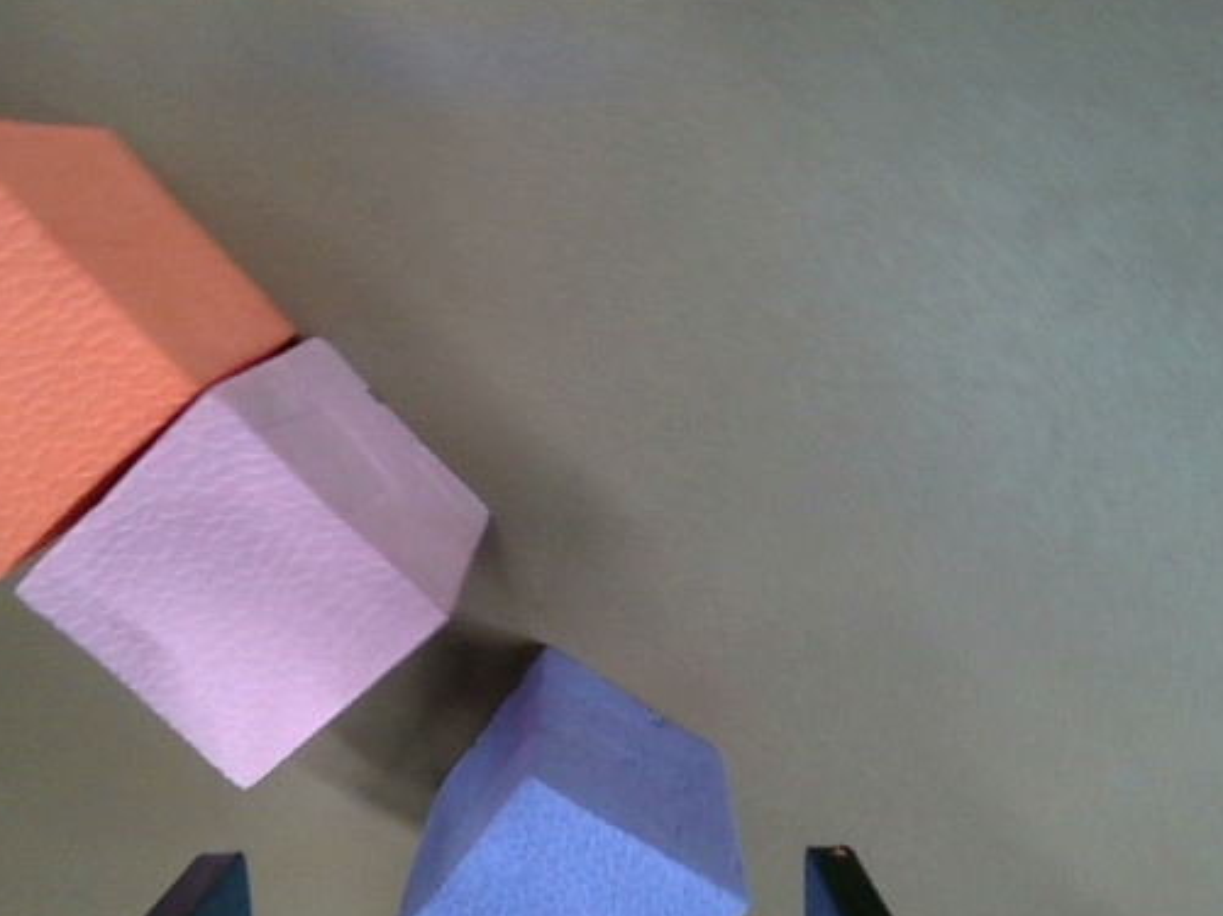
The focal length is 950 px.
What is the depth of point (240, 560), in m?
0.17
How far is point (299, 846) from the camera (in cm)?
26.9
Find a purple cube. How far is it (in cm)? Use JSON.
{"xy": [574, 868], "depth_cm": 19.8}
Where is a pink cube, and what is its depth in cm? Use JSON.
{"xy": [257, 575], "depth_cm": 17.4}
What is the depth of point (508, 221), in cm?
21.2
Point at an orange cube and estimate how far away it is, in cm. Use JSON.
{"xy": [13, 330], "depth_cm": 16.1}
